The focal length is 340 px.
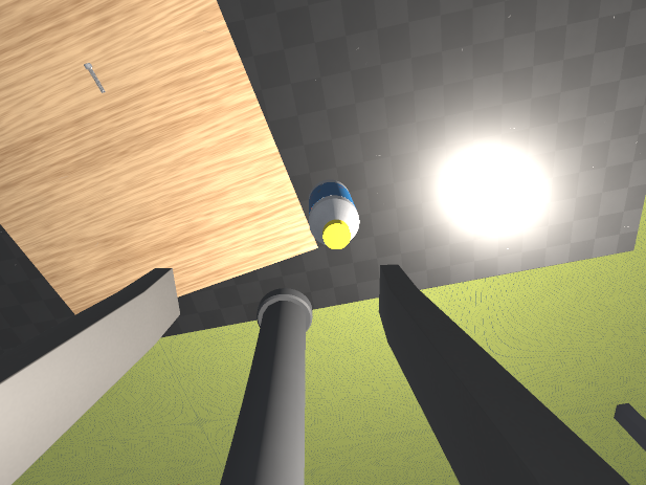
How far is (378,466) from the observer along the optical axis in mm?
2217

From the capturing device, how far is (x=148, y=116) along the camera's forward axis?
0.428m

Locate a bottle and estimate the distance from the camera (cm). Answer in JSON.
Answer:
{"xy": [332, 214], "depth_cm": 37.2}

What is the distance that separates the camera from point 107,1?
378 millimetres

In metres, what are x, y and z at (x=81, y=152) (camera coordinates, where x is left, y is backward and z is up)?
(0.318, -0.442, 0.119)

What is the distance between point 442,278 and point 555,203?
0.196 metres

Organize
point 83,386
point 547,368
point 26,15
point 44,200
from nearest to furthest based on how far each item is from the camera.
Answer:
point 83,386, point 26,15, point 44,200, point 547,368

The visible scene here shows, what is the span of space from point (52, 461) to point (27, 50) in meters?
2.654

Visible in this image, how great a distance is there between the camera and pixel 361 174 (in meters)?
0.470

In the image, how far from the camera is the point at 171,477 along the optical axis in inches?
85.60

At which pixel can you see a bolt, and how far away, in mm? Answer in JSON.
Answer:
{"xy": [94, 76], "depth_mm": 403}

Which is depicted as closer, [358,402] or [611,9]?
[611,9]

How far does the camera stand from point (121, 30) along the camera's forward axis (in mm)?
390

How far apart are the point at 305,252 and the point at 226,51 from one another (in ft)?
0.929

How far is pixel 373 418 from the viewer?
2029 millimetres

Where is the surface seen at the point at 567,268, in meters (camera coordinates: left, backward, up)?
(-1.211, -1.656, -0.129)

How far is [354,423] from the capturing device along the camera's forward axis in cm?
204.1

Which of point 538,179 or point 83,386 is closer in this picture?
point 83,386

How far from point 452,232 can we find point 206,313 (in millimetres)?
414
